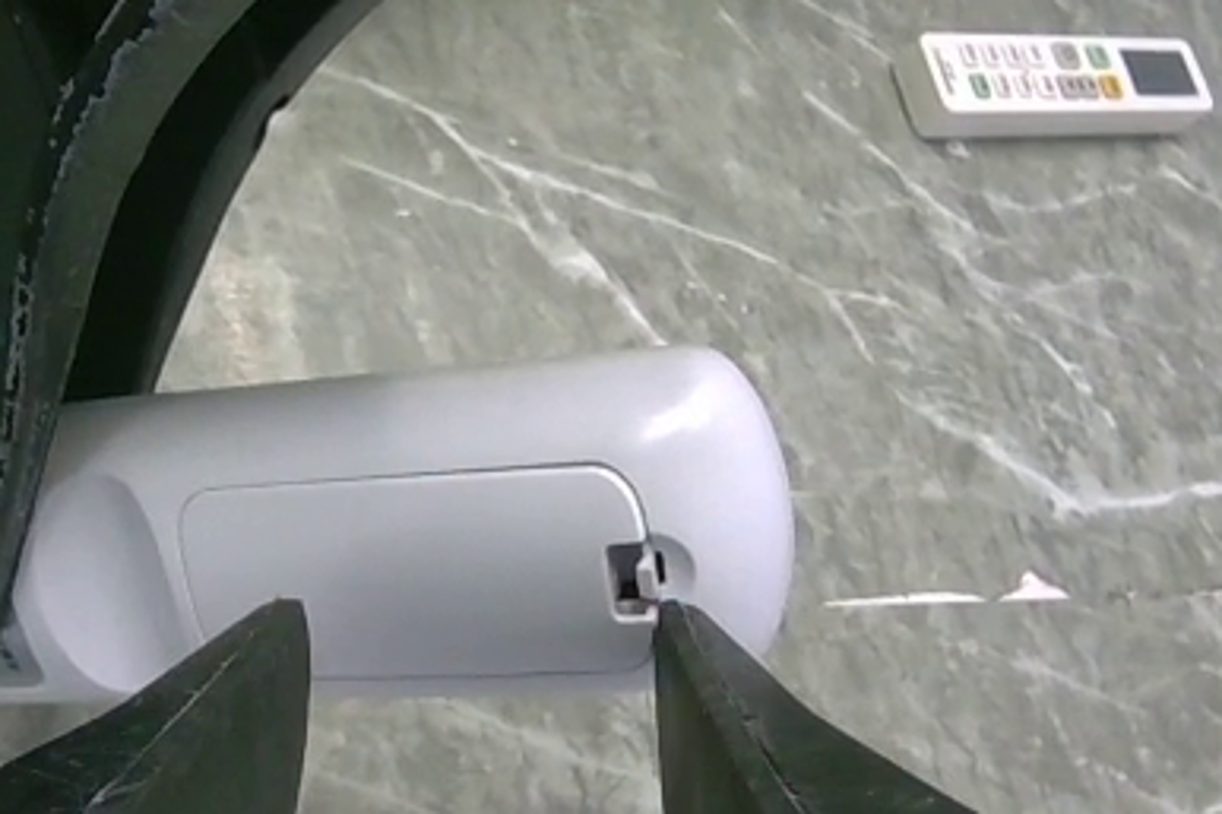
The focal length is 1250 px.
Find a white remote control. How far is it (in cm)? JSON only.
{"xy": [963, 80], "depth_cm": 46.8}
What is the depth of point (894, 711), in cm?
38.4
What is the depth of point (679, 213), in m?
0.420
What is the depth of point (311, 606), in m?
0.160
